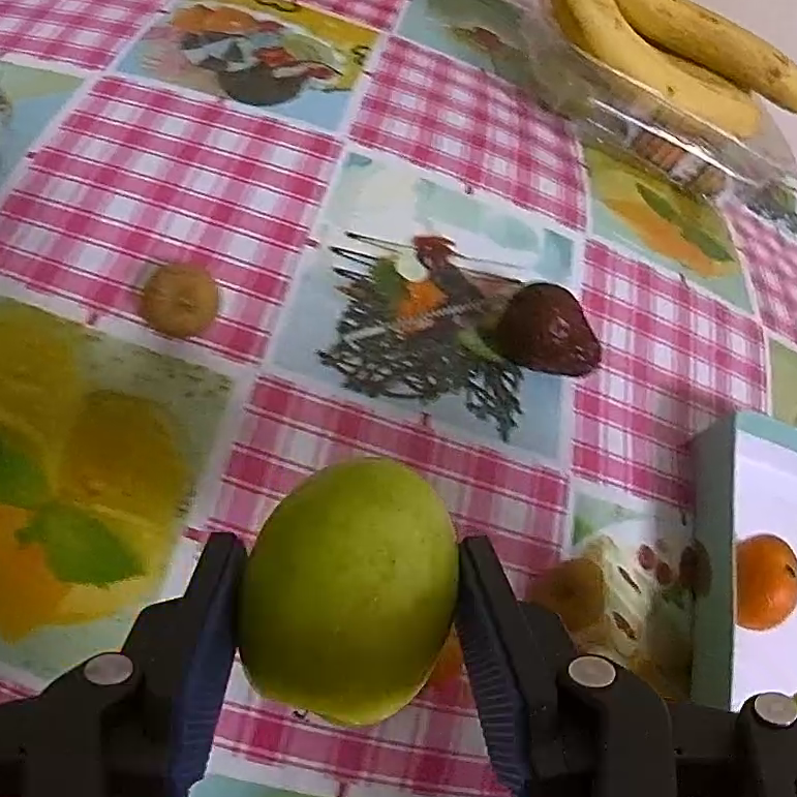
Operator: What gripper opening do I need for the green pear-like fruit? Measure in millimeters. No need to be exact.
Robot: 35 millimeters.
